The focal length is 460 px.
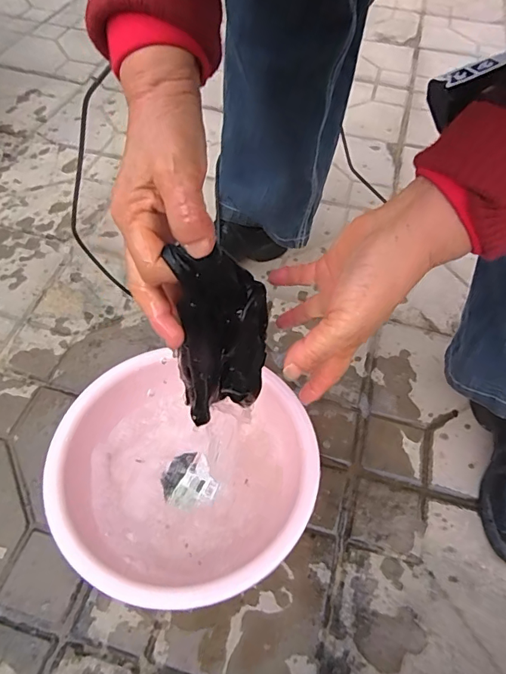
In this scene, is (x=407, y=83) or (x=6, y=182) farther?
(x=407, y=83)

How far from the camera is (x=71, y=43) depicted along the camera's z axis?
1.224 metres

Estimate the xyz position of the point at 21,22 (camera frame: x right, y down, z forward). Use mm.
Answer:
(-653, -886, 1296)

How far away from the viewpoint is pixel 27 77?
3.683 feet

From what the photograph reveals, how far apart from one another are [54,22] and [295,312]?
1.422 metres

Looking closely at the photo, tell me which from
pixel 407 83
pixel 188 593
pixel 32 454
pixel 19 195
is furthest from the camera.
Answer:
pixel 407 83

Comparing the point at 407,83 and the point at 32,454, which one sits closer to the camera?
the point at 32,454

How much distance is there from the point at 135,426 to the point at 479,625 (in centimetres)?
43.9

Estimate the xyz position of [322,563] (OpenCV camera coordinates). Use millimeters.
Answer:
(77, 250, 507)

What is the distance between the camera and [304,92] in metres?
0.514

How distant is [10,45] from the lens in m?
1.230

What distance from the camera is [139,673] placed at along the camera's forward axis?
0.444 meters

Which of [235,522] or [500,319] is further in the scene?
[235,522]

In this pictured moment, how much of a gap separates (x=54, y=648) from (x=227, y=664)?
17.1cm

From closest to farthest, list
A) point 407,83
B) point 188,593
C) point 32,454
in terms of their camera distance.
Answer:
point 188,593
point 32,454
point 407,83

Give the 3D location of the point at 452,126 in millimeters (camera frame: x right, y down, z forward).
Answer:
(112, -119, 259)

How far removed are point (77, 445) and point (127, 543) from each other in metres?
0.118

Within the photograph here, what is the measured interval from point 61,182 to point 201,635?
0.797 m

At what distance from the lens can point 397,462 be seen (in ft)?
1.913

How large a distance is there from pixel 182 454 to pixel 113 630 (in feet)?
0.626

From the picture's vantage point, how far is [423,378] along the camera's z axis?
2.151ft

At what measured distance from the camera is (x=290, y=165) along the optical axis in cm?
58.4

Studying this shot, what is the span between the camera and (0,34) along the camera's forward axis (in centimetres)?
126.2
